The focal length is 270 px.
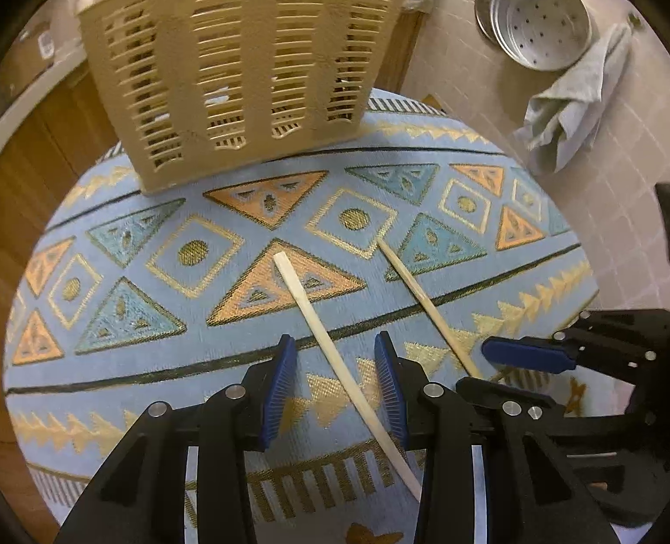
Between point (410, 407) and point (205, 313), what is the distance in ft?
0.362

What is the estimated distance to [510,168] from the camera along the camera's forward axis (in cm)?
24.1

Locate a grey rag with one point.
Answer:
[571,105]

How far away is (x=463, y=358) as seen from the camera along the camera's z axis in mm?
141

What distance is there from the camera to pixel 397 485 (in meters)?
0.105

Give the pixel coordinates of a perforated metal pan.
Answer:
[541, 23]

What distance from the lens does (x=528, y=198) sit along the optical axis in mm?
224

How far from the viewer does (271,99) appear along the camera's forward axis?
13.6 cm

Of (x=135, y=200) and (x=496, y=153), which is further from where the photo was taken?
(x=496, y=153)

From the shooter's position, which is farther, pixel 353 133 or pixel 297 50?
pixel 353 133

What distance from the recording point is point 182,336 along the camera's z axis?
12.2 centimetres

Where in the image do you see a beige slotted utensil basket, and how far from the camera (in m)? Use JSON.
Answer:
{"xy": [233, 75], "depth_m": 0.110}

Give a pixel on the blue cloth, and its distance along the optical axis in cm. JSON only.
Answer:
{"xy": [134, 230], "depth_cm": 14.1}

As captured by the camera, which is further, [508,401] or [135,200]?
[135,200]

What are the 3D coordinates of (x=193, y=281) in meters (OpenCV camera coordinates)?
(-0.080, 0.005, 0.135)

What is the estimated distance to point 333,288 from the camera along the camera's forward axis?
0.485 ft

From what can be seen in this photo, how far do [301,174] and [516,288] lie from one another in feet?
0.600

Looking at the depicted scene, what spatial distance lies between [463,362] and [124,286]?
0.694 feet

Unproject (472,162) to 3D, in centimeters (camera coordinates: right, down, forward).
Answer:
(13.8, -11.0, 22.6)

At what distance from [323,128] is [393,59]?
3.065 feet

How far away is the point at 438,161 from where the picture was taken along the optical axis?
215 millimetres
